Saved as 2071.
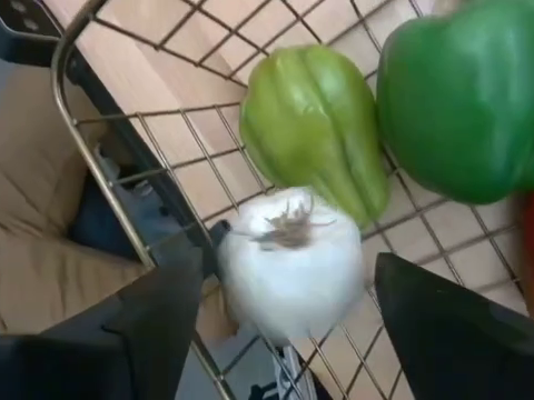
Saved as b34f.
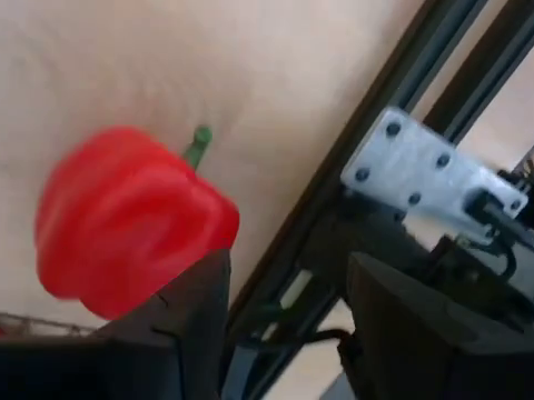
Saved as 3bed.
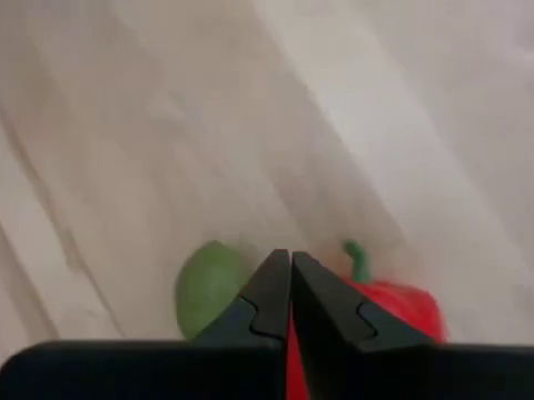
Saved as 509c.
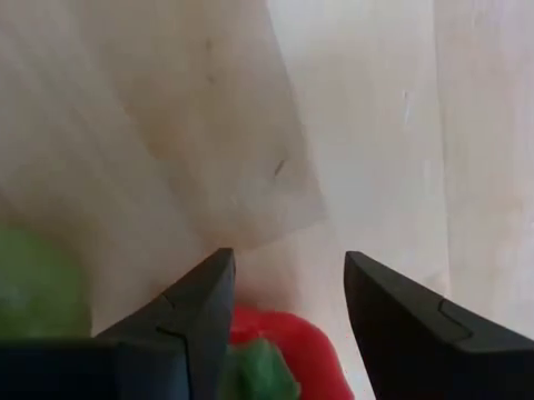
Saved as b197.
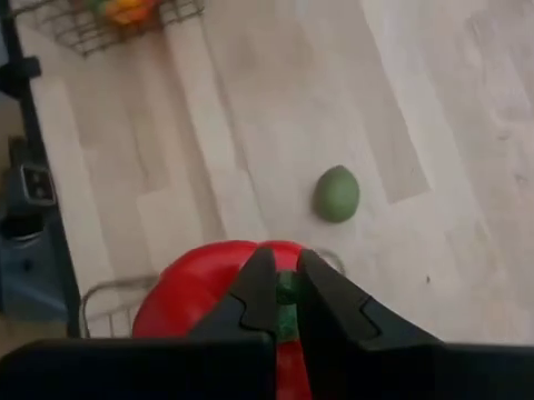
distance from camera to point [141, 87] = 17.2 inches
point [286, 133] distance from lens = 16.6 inches
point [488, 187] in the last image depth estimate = 15.9 inches
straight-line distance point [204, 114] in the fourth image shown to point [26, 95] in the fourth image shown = 1.9 inches
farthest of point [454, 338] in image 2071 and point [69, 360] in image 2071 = point [454, 338] in image 2071
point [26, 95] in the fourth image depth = 3.8 inches
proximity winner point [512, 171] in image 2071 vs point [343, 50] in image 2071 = point [512, 171] in image 2071
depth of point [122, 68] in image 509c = 3.8 inches
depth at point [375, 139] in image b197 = 16.4 inches
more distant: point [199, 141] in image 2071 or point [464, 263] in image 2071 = point [199, 141] in image 2071
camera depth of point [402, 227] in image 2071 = 8.6 inches
